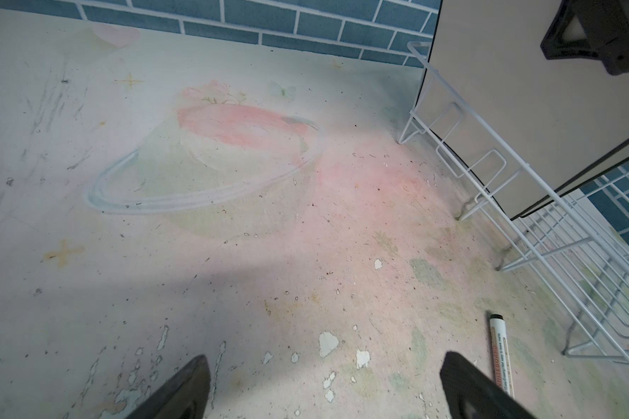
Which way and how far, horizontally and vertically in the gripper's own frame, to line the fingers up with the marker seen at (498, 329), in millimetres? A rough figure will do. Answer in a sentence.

The sideways and vertical offset from the gripper's axis to the marker seen at (498, 329) is 196 millimetres right and 127 millimetres down.

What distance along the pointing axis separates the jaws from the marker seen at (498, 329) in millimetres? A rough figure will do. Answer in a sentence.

Along the gripper's pointing direction, the marker seen at (498, 329) lies ahead of the fingertips by 126 millimetres.

